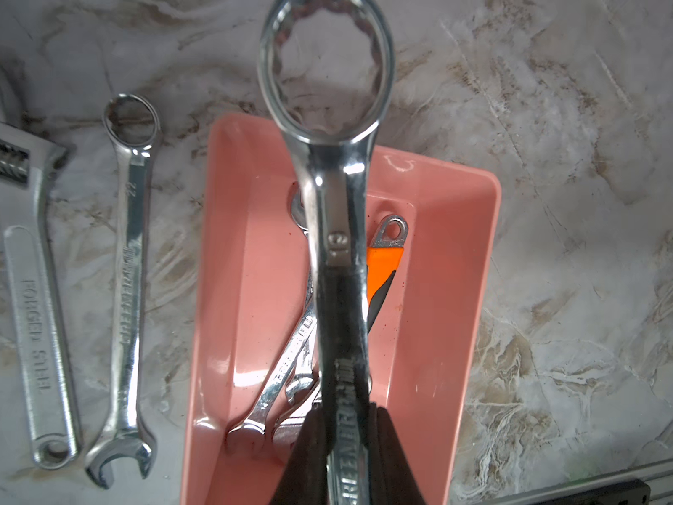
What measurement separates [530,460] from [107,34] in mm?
503

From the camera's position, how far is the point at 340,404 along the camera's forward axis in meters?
0.08

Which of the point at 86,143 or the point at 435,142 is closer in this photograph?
the point at 86,143

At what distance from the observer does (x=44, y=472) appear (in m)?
0.20

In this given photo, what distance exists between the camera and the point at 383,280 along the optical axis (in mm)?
214

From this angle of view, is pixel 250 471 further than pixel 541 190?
No

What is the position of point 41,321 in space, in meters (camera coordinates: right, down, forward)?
(-0.192, 0.043, 0.192)

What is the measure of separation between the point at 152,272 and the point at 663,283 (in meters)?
0.52

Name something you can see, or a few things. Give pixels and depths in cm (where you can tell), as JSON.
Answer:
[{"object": "storage box", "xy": [443, 306], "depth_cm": 19.2}, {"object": "long wrench", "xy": [337, 271]}]

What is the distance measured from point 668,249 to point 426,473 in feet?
1.20

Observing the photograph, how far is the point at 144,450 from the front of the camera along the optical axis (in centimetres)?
21.0

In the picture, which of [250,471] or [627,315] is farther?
[627,315]

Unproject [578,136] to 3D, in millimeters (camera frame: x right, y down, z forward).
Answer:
(232, -104, 265)

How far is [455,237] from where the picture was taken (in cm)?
18.7

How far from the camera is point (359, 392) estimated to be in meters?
0.08

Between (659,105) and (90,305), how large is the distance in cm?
53.5

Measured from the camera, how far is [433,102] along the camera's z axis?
23.4 cm

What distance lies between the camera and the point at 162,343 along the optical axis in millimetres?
211
